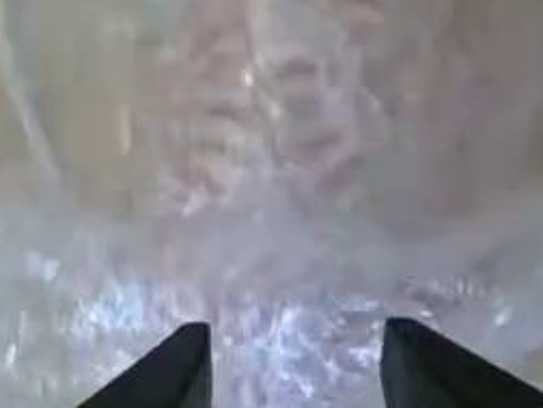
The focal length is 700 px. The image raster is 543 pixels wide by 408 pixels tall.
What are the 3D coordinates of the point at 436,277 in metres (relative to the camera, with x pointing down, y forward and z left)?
(0.020, 0.190, -0.044)

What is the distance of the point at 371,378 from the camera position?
0.188m

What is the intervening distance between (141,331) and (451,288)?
0.284 feet

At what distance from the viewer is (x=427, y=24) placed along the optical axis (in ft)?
0.663

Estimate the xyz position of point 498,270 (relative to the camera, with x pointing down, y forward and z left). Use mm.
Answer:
(18, 189, -61)

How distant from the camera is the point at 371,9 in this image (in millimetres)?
204

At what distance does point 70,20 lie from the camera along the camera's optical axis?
0.214 meters

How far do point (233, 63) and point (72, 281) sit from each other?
79 mm

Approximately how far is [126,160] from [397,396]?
128 millimetres

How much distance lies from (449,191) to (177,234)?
0.251 feet

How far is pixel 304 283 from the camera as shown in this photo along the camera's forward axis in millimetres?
194

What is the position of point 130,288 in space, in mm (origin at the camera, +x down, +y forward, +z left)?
(24, 198, 41)

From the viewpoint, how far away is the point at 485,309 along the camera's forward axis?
0.187m

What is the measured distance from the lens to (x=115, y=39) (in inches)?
8.32

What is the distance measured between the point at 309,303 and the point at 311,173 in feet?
0.119

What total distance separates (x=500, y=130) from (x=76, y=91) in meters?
0.123

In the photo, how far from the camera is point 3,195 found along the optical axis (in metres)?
0.207

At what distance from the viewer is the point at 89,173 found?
0.673 ft
